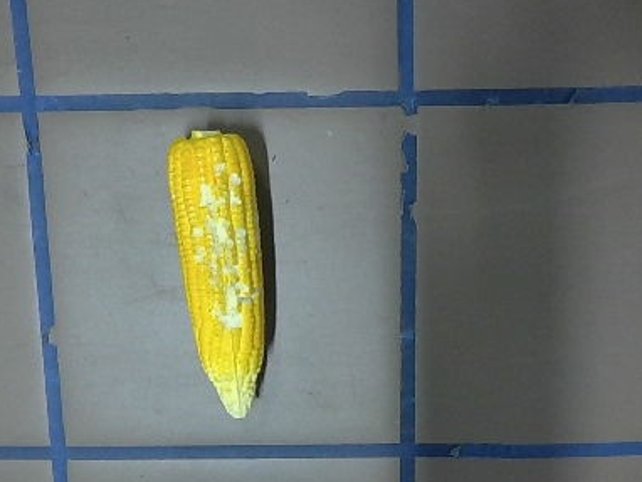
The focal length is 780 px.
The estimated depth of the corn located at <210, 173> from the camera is 18 in.
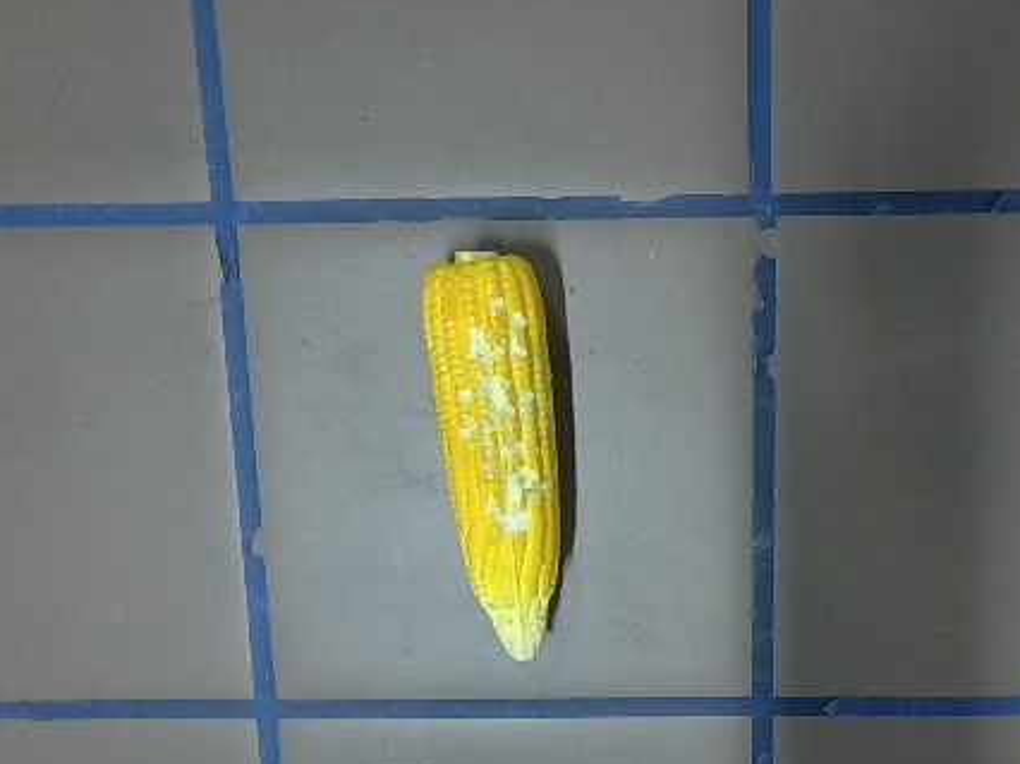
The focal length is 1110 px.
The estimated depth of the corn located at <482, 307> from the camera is 18 in.
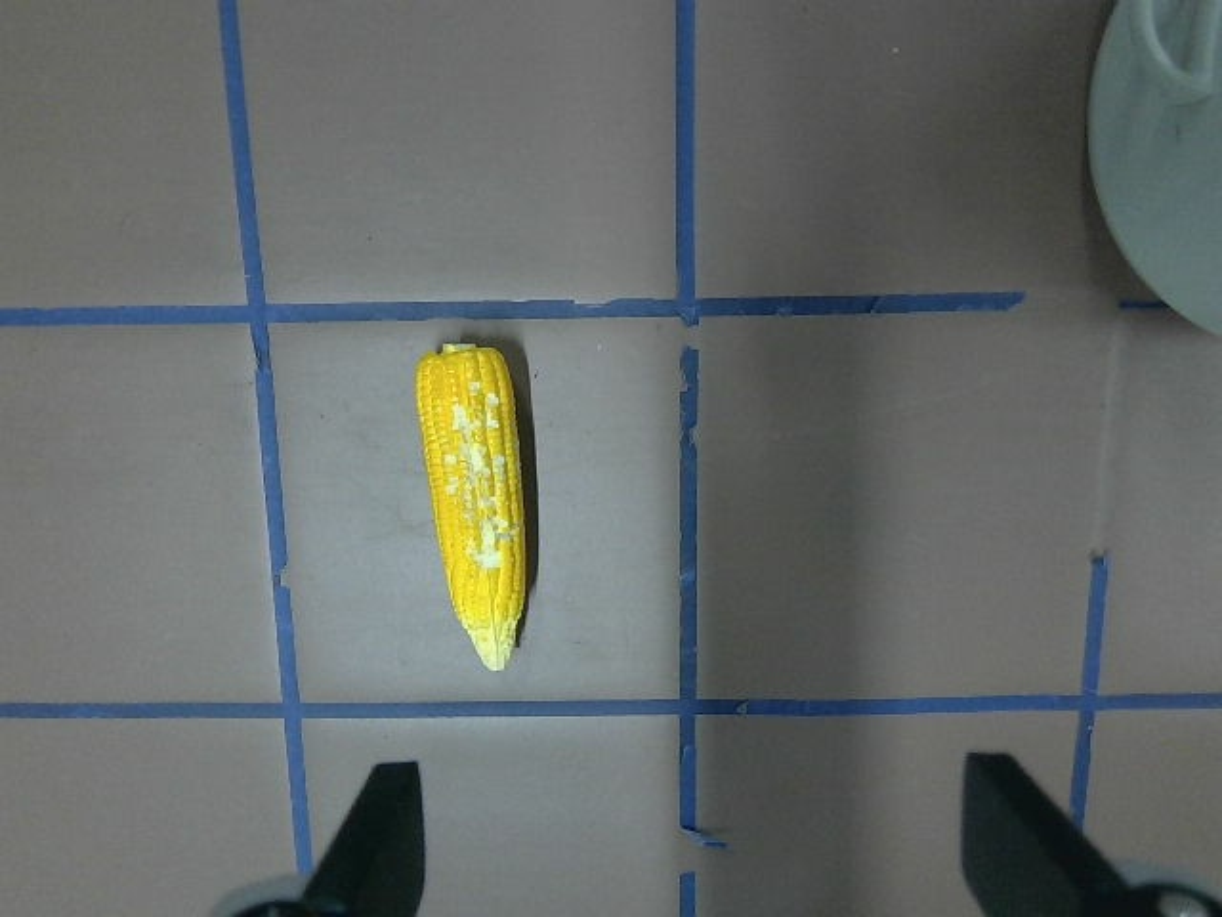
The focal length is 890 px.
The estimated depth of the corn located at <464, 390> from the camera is 18 in.
